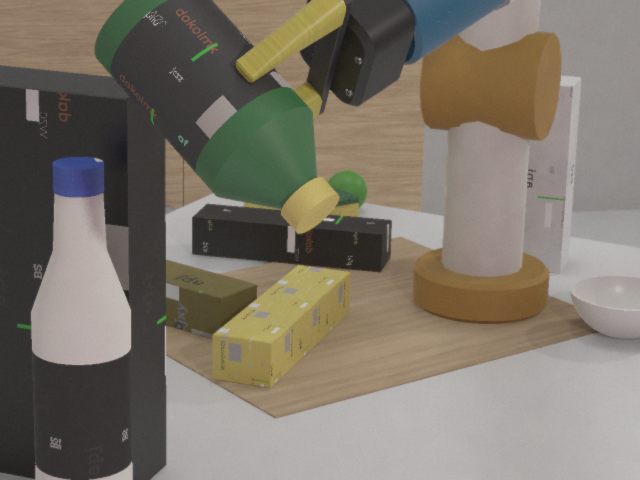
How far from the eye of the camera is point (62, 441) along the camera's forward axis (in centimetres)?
102.9

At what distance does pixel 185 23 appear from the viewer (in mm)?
912

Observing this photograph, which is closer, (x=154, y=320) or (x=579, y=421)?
(x=154, y=320)

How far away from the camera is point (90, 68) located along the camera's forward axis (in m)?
2.91

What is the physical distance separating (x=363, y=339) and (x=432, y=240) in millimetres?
291

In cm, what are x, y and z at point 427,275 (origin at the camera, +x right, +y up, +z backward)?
(9.1, -3.0, -144.5)

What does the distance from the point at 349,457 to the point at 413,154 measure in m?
1.93

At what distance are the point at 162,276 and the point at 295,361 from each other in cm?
24.9

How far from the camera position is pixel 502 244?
143.4 centimetres

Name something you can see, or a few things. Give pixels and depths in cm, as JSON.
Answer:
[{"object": "box", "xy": [280, 326], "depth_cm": 130.6}]

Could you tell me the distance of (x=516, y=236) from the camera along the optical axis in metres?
1.44

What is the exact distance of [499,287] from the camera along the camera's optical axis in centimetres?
142.0

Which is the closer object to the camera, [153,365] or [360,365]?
[153,365]

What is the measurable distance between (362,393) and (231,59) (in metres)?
0.43

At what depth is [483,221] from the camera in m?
1.43

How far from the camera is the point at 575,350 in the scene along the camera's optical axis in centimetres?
138.0

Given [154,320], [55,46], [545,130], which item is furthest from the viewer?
[55,46]

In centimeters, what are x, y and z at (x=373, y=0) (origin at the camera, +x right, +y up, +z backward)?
(2.9, 13.1, -93.2)
